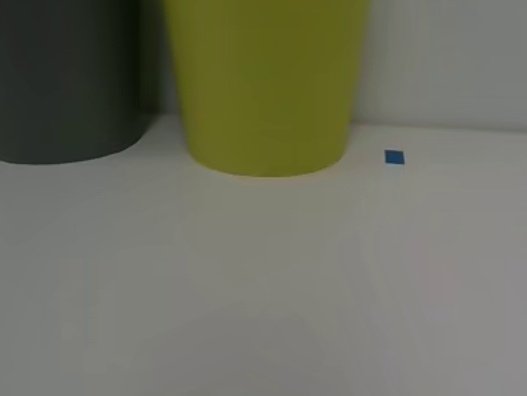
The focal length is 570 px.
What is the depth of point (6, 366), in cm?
28.5
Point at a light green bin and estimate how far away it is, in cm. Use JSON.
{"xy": [267, 6], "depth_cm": 42.5}
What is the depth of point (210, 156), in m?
0.514
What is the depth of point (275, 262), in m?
0.383
